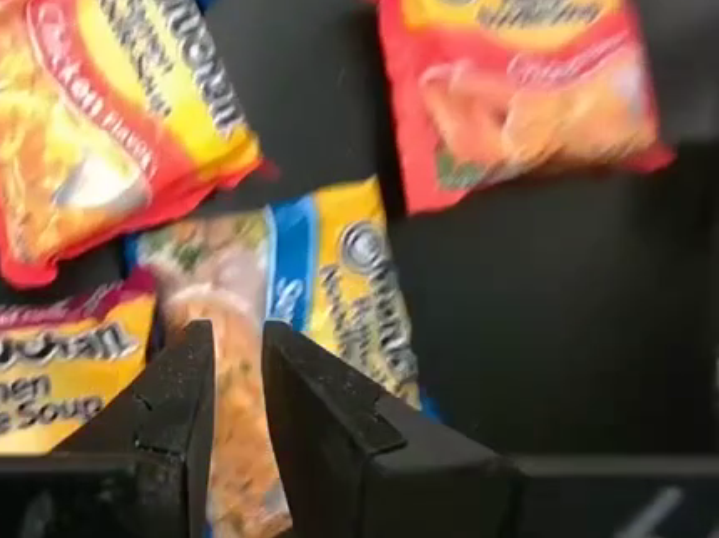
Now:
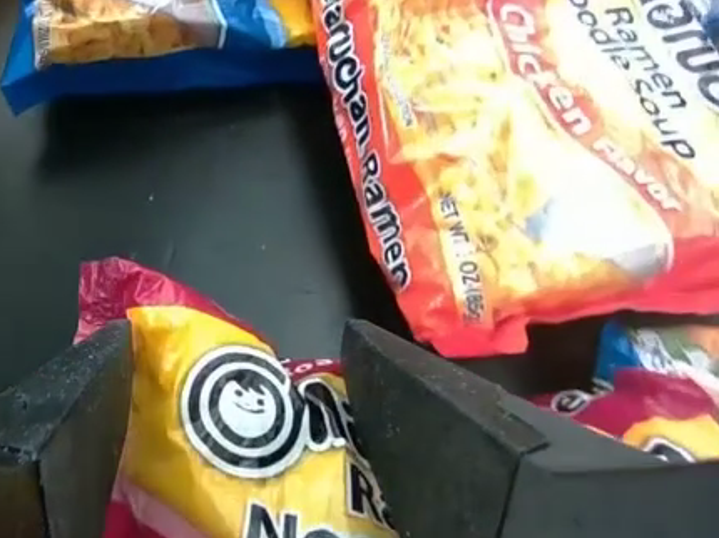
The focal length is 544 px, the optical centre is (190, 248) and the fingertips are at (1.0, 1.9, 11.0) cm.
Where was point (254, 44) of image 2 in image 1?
out of view
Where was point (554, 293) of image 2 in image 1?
[72, 237]
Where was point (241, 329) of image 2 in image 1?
out of view
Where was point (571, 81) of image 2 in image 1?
[91, 68]
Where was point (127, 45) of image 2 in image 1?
out of view
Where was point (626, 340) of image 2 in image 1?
[133, 245]
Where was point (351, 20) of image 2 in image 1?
out of view
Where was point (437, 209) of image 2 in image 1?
[0, 199]
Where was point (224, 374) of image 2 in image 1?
out of view
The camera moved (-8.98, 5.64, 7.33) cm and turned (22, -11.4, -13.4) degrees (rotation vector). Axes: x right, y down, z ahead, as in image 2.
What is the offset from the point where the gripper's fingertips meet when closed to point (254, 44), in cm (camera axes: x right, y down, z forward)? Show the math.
In image 1: out of view, so can't triangulate
Estimated depth ≈ 16.2 cm
Right of the camera = (x - centre x) · depth / focal length = (254 - 190) · 16.2 / 544 = 1.9 cm
Down from the camera = (y - centre y) · depth / focal length = (44 - 248) · 16.2 / 544 = -6.1 cm
Offset = (right, down, depth) - fingertips = (1.9, -6.1, 16.2) - (1.0, 1.9, 11.0) = (0.9, -8.0, 5.2) cm
Between the fingers? no
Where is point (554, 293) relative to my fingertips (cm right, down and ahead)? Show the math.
In image 1: (72, 237)
Lens distortion: small
With the camera's turn undone = (72, 237) rotated by (-22, 11.4, 13.4) degrees = (159, 435)
Parallax in x = 159 - 554 = -395 px
Pixels from centre = 159 - 190 = -31 px
Depth = (focal length · move right - pixels from centre · move ahead) / parallax = (544 · (-8.98) - (-31) · 7.33) / (-395) = (-4885.12 - (-227.23)) / (-395) = -4657.89 / (-395) = 11.8 cm
Right of the camera = (x - centre x) · depth / focal length = (554 - 190) · 11.8 / 544 = 7.9 cm
Down from the camera = (y - centre y) · depth / focal length = (293 - 248) · 11.8 / 544 = 1.0 cm
Offset = (right, down, depth) - fingertips = (7.9, 1.0, 11.8) - (1.0, 1.9, 11.0) = (6.9, -0.9, 0.8) cm
Between the fingers? no
